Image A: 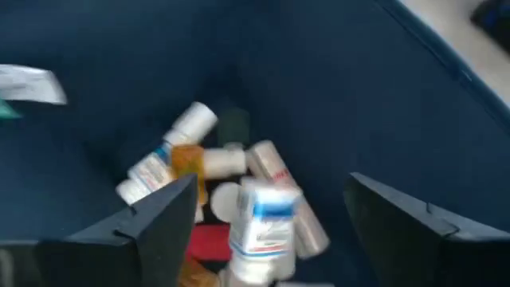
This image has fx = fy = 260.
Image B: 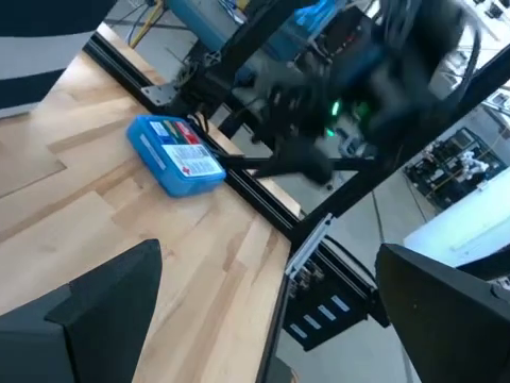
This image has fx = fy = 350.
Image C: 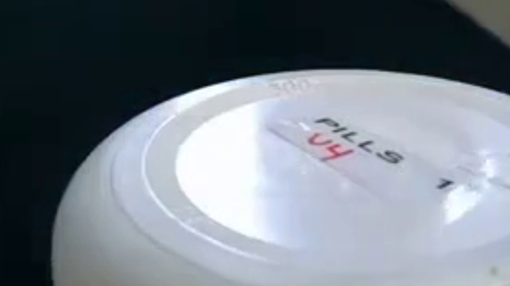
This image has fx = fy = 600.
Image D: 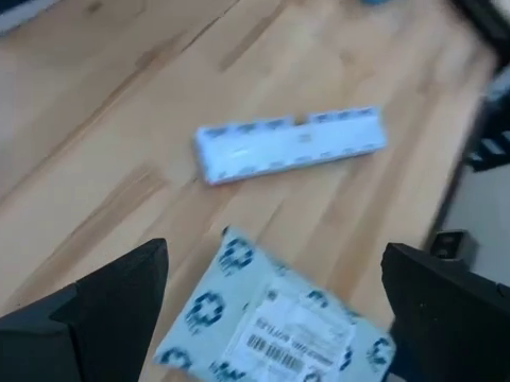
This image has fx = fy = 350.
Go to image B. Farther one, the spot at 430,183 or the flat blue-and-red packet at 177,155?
The spot at 430,183.
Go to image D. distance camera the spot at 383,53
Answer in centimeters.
50.0 cm.
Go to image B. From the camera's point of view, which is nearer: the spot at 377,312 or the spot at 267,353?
The spot at 267,353.
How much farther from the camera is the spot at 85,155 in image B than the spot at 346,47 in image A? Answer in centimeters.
24.7 cm.
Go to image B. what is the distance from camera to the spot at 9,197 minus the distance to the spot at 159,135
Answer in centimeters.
-22.0 cm.
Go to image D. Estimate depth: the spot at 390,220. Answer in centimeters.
43.3 cm.
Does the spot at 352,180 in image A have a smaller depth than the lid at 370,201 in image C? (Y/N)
N.
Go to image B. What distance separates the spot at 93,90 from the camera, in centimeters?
61.8 cm.
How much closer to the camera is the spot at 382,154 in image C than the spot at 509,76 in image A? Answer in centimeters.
123.9 cm.
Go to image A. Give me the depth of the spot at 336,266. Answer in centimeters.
35.8 cm.
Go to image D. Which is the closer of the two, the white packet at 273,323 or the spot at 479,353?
The spot at 479,353.
